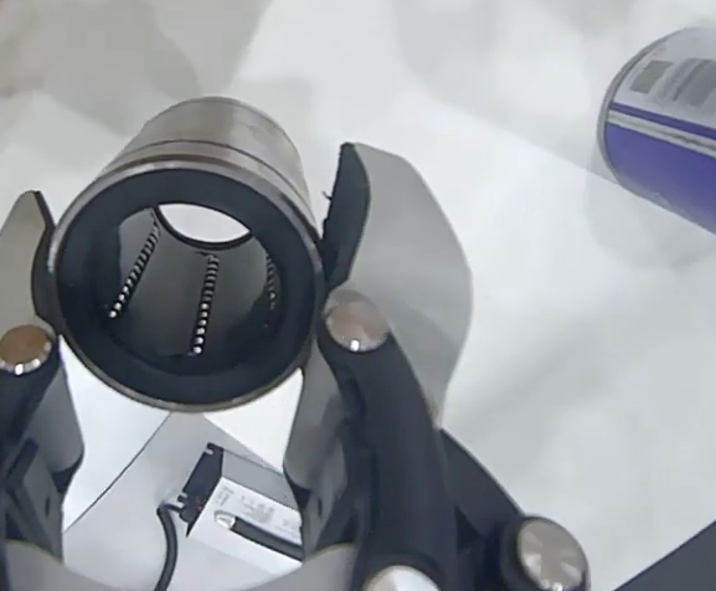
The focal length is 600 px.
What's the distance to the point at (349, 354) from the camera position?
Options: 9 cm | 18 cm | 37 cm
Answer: 9 cm
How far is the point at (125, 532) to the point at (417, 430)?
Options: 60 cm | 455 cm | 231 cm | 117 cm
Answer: 117 cm
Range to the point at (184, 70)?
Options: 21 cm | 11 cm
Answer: 21 cm
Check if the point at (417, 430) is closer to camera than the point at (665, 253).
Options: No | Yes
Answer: Yes
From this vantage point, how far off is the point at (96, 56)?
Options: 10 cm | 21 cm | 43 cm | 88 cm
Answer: 21 cm
